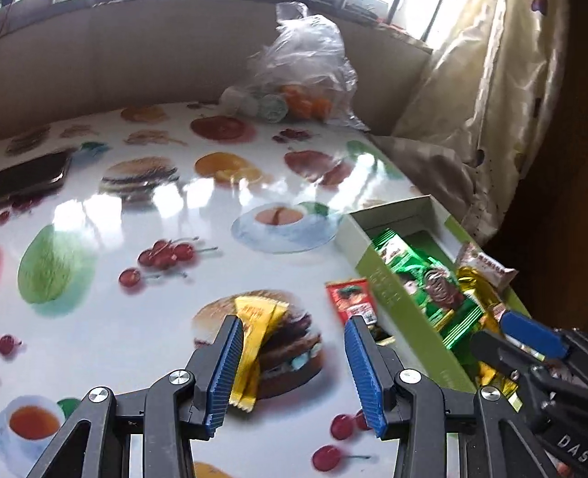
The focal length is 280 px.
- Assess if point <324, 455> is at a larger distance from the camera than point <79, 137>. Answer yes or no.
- no
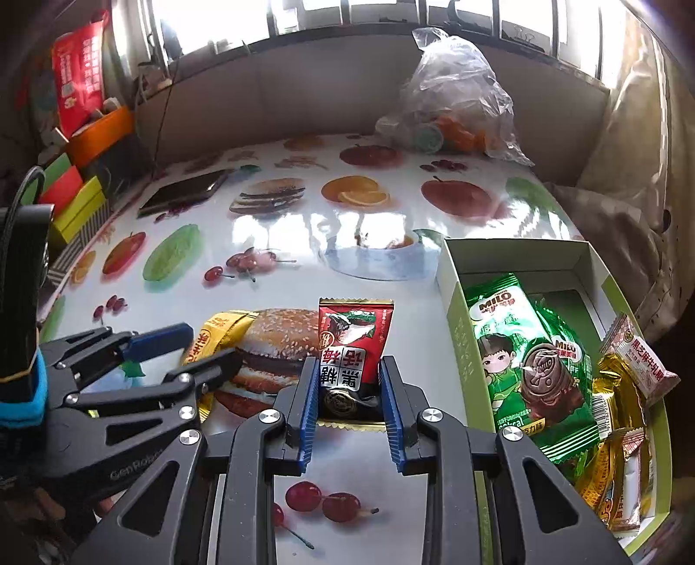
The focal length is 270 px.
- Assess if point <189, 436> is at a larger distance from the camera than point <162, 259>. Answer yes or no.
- no
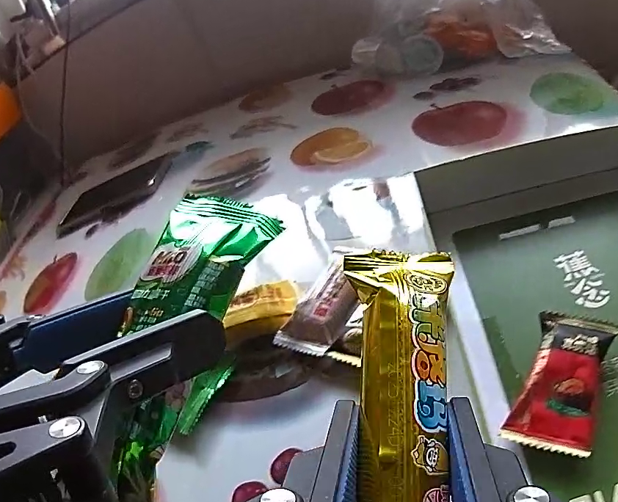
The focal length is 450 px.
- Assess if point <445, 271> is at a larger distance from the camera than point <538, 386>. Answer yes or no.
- no
